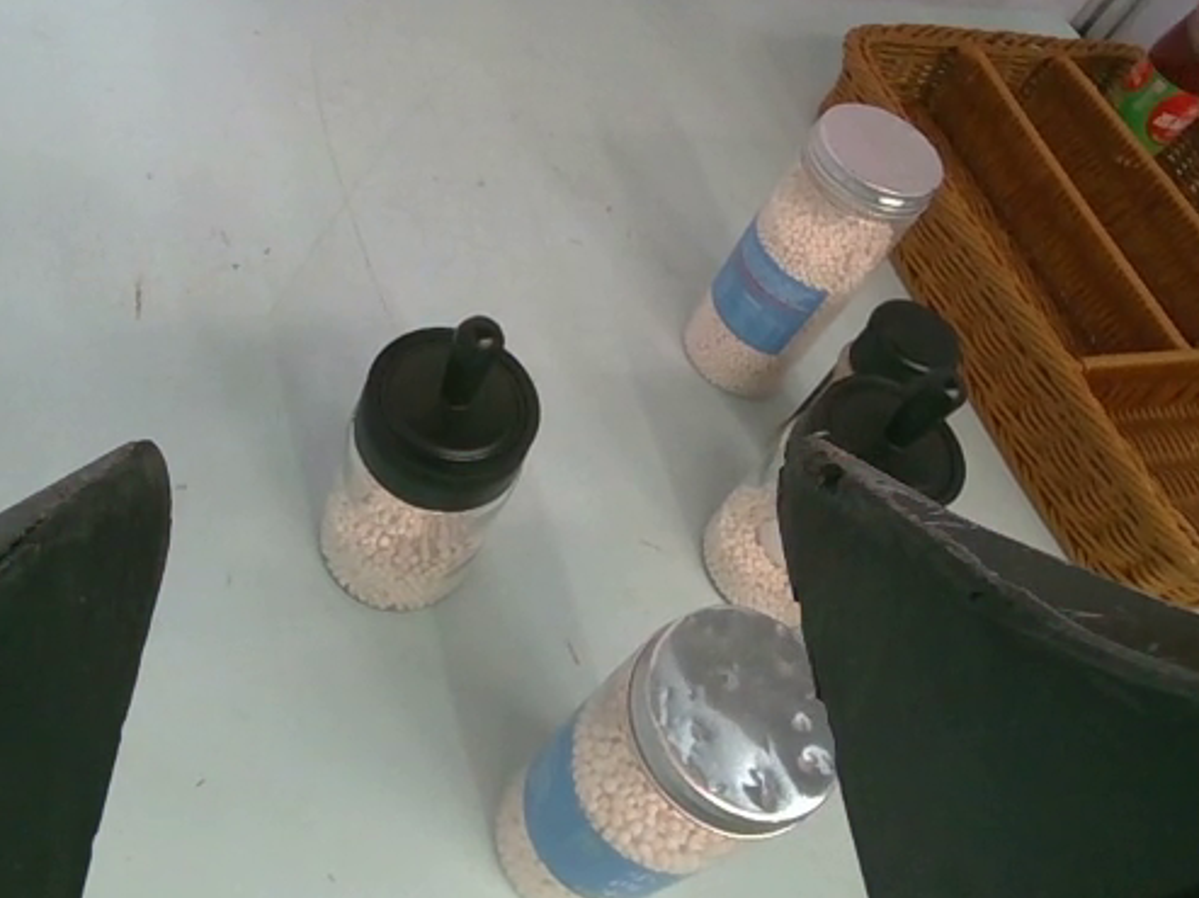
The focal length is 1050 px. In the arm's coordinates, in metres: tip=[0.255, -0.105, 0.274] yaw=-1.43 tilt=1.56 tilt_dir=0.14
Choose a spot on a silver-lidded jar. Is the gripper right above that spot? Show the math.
Silver-lidded jar: pixel (680, 770)
Going straight down, the gripper lands at: (290, 874)
Gap right in the image: about 0.082 m
Gap up in the image: about -0.001 m
Image right, in the arm's axes = (cos(yaw), sin(yaw)) = (cos(-1.43), sin(-1.43)) = (0.140, -0.990)
Image up, in the arm's axes = (-sin(yaw), cos(yaw)) = (0.990, 0.140)
Move = gap right * image right + gap up * image up = 0.082 * (0.140, -0.990) + (-0.001) * (0.990, 0.140) = (0.010, -0.081) m
Goal = tip + move = (0.255, -0.105) + (0.010, -0.081) = (0.265, -0.186) m
Distance to move = sqrt(0.010^2 + (-0.081)^2) = 0.082 m
Lined up (within 0.02 m)? 0.082 >= 0.02, so no
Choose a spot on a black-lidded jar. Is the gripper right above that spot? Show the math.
Black-lidded jar: pixel (445, 418)
Going straight down, the gripper lands at: (290, 874)
Gap right in the image: about 0.026 m
Gap up in the image: about 0.115 m
Image right, in the arm's axes = (cos(yaw), sin(yaw)) = (cos(-1.43), sin(-1.43)) = (0.140, -0.990)
Image up, in the arm's axes = (-sin(yaw), cos(yaw)) = (0.990, 0.140)
Move = gap right * image right + gap up * image up = 0.026 * (0.140, -0.990) + 0.115 * (0.990, 0.140) = (0.117, -0.010) m
Goal = tip + move = (0.255, -0.105) + (0.117, -0.010) = (0.372, -0.115) m
Distance to move = sqrt(0.117^2 + (-0.010)^2) = 0.117 m
Lined up (within 0.02 m)? 0.117 >= 0.02, so no
